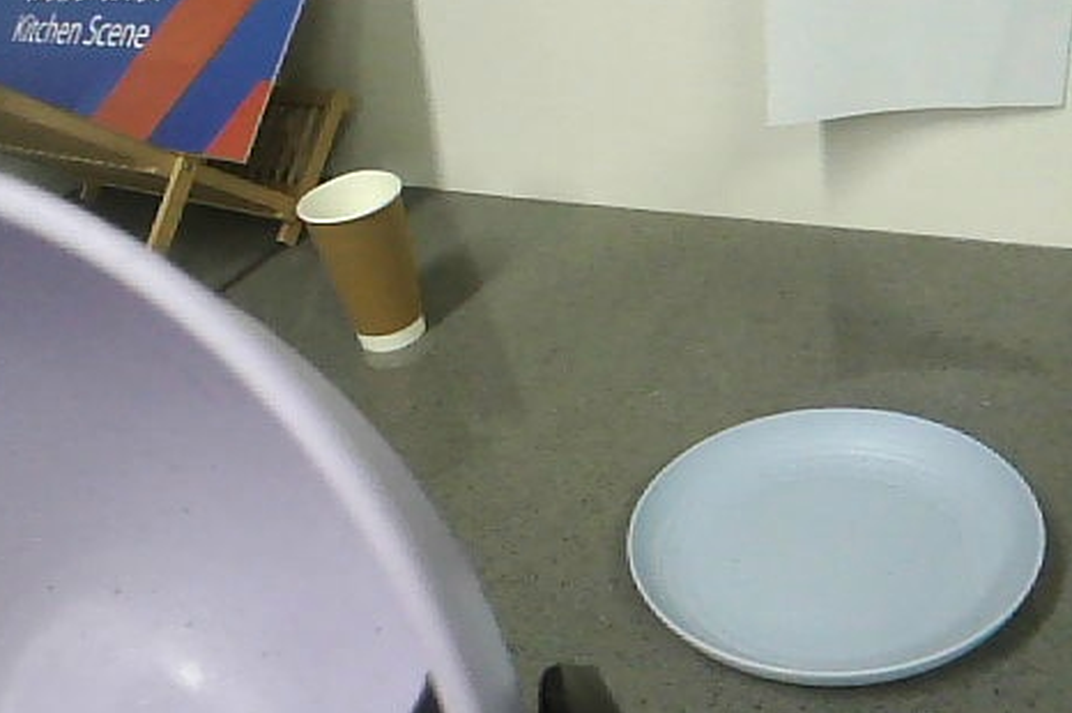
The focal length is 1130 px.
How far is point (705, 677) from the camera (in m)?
0.611
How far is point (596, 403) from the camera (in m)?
0.844
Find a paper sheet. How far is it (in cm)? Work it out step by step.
Location: (870, 28)
Edge pixels: (767, 36), (1070, 36)
Size in the image = 1070 - 767 = 303 px
Actual size: about 20.7 cm
Depth = focal length * actual size / size in the image = 1130 * 20.7 / 303 = 77.2 cm
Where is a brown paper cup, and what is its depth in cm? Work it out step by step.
Location: (353, 215)
Edge pixels: (339, 178), (417, 337)
Size in the image = sqrt((417 - 339)^2 + (337 - 178)^2) = 177 px
Actual size: about 14.8 cm
Depth = focal length * actual size / size in the image = 1130 * 14.8 / 177 = 94.5 cm
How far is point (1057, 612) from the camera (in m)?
0.595
